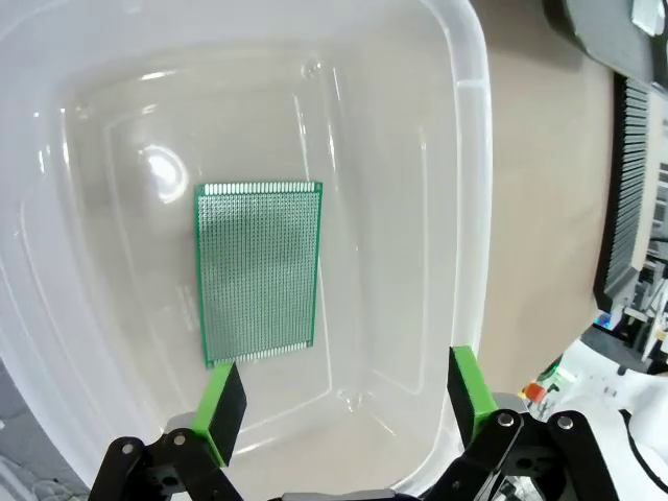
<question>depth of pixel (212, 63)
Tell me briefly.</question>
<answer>Maybe 180 mm.</answer>
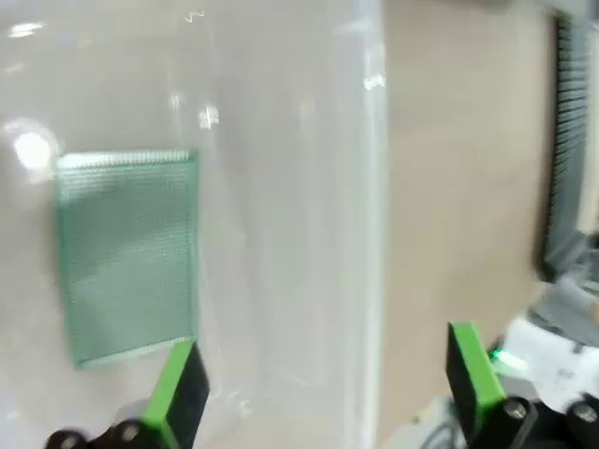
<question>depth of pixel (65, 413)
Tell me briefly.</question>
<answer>Maybe 228 mm.</answer>
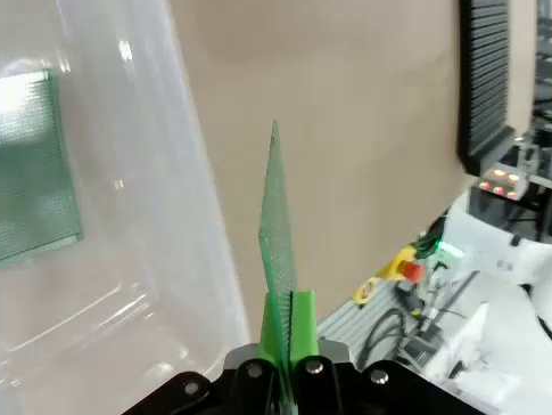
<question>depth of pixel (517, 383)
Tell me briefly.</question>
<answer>Maybe 1117 mm.</answer>
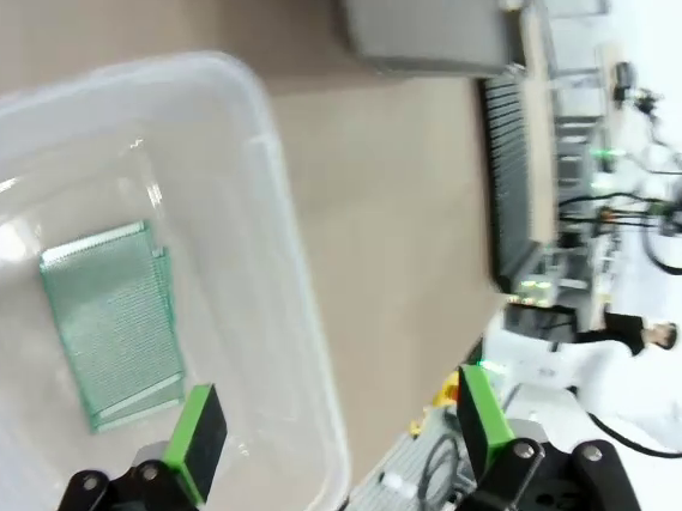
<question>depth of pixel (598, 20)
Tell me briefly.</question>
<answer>Maybe 3013 mm.</answer>
